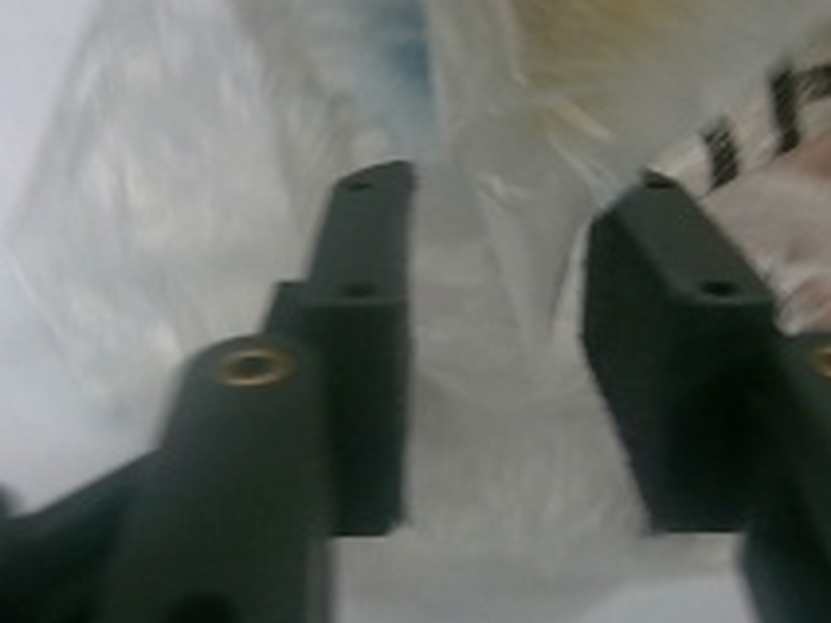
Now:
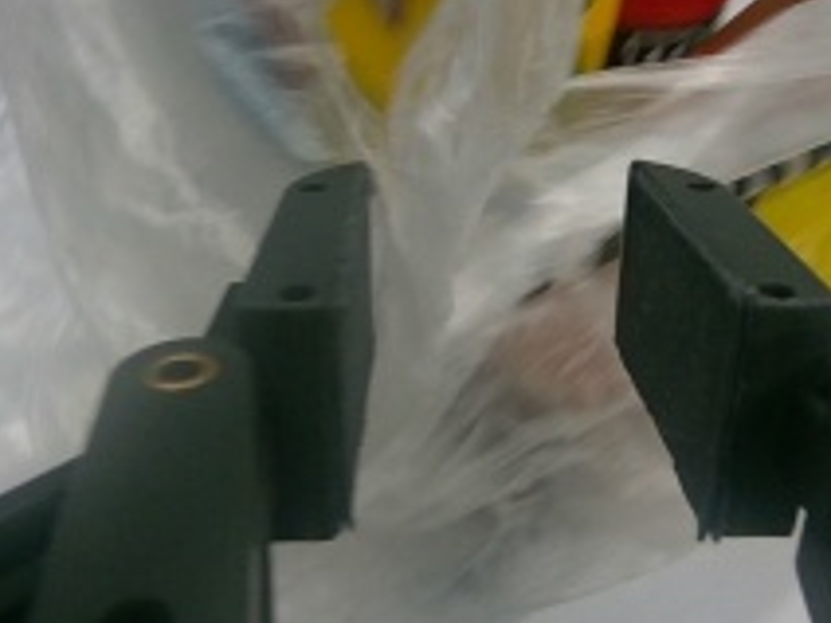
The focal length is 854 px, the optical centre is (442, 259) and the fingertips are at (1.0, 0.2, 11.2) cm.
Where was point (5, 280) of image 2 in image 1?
[150, 178]
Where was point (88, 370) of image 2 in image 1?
[234, 279]
